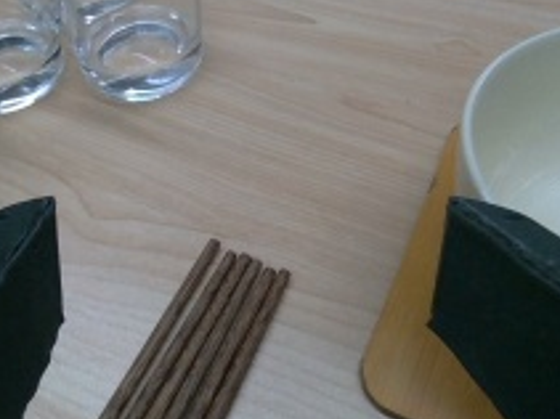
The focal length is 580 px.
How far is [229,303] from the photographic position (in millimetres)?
208

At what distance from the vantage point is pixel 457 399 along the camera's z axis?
0.190 meters

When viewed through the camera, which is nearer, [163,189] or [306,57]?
[163,189]

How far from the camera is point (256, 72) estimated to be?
291mm

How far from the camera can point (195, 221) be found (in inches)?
9.24

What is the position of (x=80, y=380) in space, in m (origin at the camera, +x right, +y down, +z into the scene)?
(-0.069, 0.059, 0.193)

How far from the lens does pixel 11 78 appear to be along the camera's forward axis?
0.868 feet

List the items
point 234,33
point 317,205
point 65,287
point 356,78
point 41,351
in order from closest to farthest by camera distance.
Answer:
point 41,351
point 65,287
point 317,205
point 356,78
point 234,33

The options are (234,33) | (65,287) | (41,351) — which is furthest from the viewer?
(234,33)

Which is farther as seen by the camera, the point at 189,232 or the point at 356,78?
the point at 356,78

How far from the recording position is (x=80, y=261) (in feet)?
0.730

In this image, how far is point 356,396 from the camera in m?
0.193

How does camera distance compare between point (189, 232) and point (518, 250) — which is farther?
point (189, 232)

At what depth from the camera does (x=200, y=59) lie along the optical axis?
29.0 centimetres

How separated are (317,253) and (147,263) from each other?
0.066 meters

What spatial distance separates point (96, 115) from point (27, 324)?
0.213 metres

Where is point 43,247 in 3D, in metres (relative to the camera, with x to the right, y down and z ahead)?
(-0.036, 0.006, 0.084)

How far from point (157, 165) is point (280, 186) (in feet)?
0.182

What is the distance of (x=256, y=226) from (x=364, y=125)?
0.074 meters

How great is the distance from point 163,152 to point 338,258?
9.3 cm

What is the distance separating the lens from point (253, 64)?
0.967ft

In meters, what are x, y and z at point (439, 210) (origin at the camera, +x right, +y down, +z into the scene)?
(0.061, 0.000, 0.234)

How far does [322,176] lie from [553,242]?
166 mm
